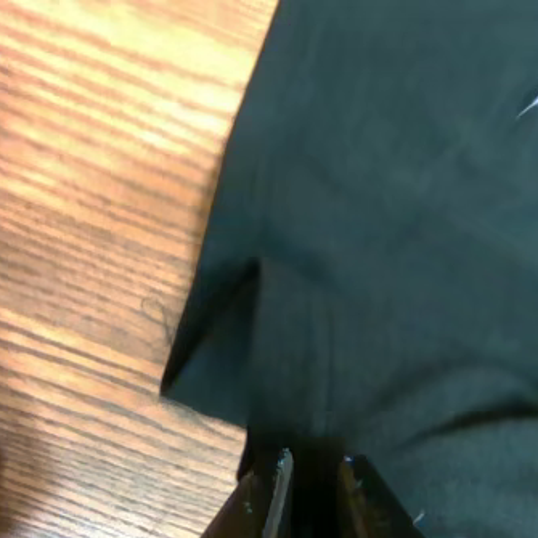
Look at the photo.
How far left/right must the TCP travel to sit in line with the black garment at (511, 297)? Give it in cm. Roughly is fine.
right: 8 centimeters
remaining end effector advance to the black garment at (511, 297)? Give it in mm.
~117 millimeters
